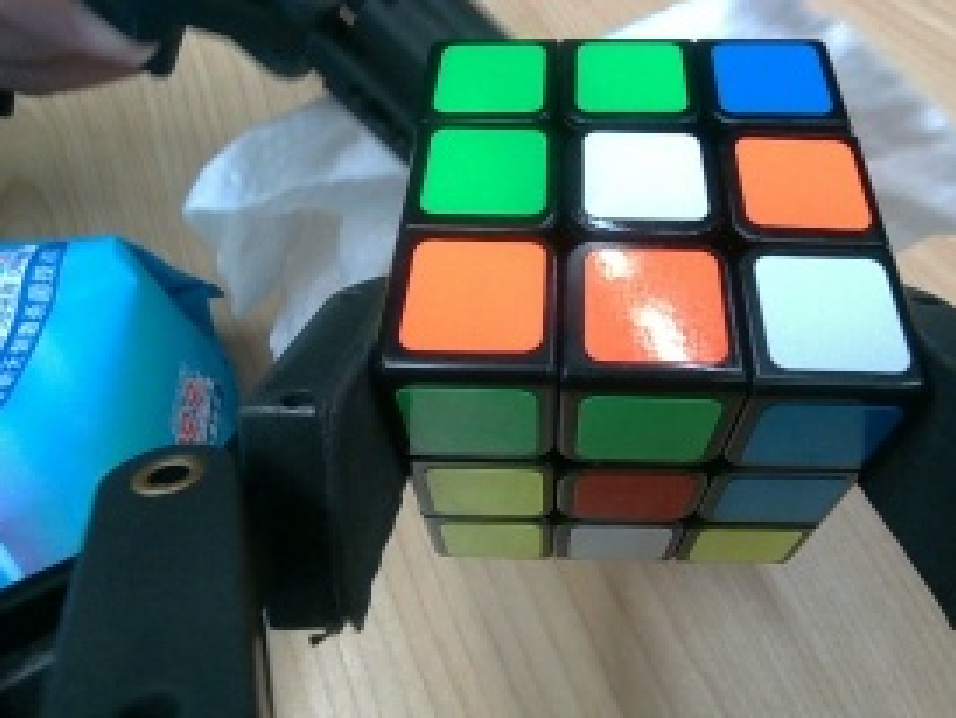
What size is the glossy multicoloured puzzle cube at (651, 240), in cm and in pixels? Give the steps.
True span: about 6.6 cm
Edge pixels: (651, 43), (651, 558)
Span in pixels = 558 - 43 = 515 px
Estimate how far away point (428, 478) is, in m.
0.083
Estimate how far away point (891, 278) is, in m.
0.073
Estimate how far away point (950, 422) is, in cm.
6.7
